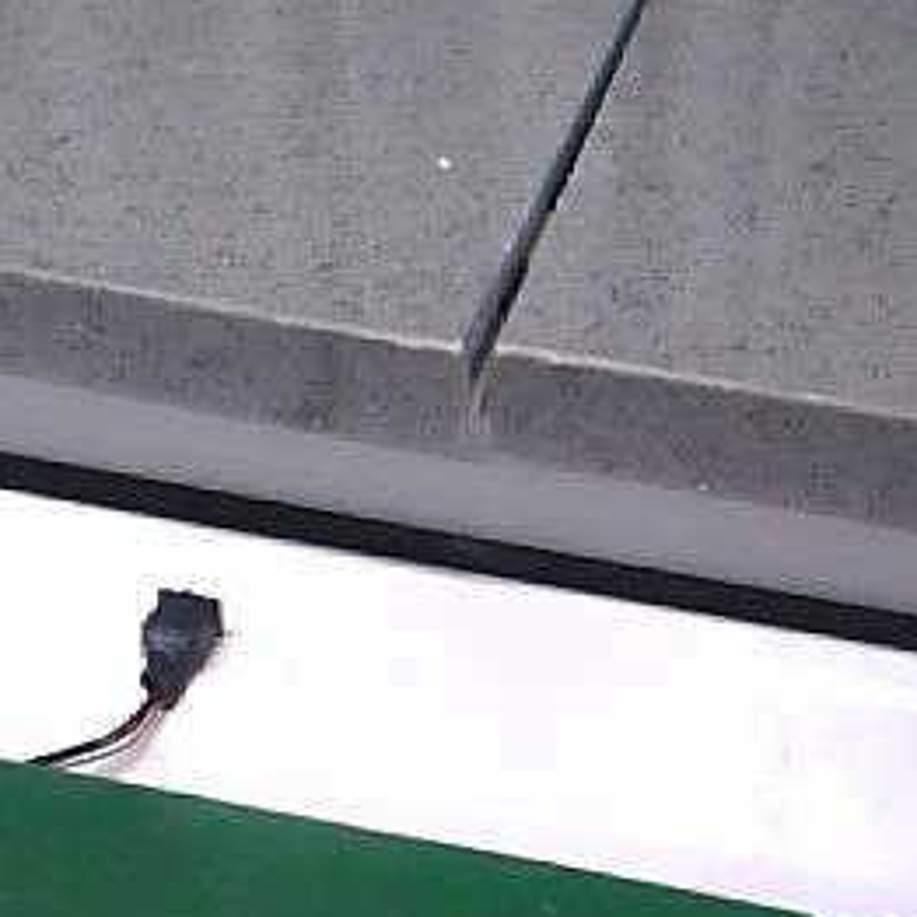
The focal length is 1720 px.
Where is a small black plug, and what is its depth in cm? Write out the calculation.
Pixel: (187, 621)
Endpoints: (151, 691), (198, 597)
Apparent size = sqrt((198 - 151)^2 + (691 - 597)^2) = 105 px
Actual size: about 3.4 cm
Depth = focal length * actual size / apparent size = 1720 * 3.4 / 105 = 55.7 cm
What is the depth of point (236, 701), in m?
0.531
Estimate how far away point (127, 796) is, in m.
0.405
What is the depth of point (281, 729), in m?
0.523
